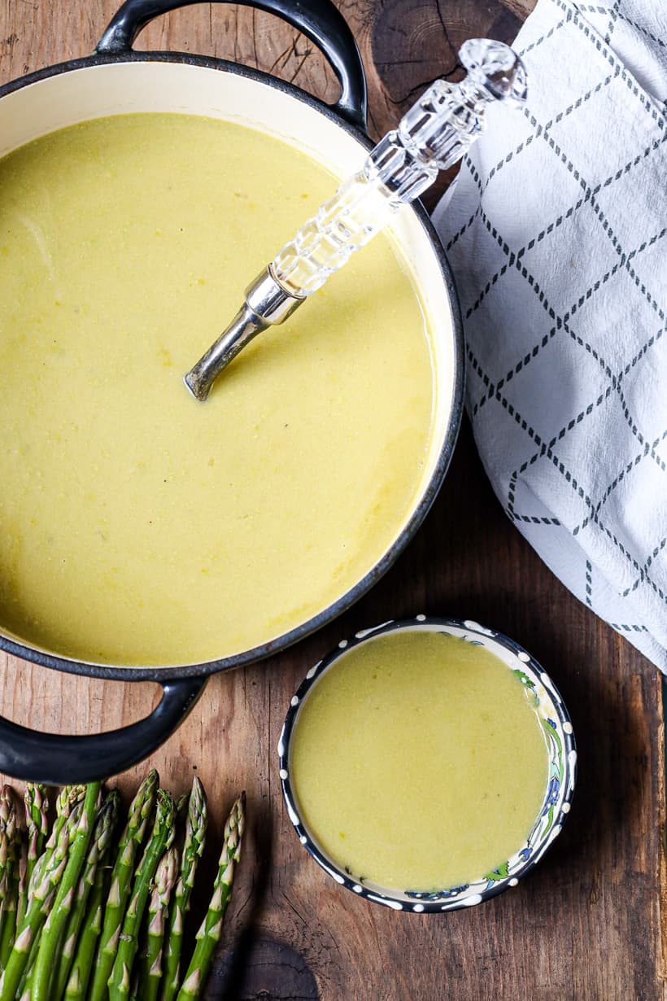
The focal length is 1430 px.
Width-wise, the small ceramic bowl seen at (552, 790) comes in at 13.3 cm.
The z-distance from the camera to the ladle is 54.3 cm.
The image puts the small ceramic bowl seen at (552, 790) at a depth of 66.3 cm.
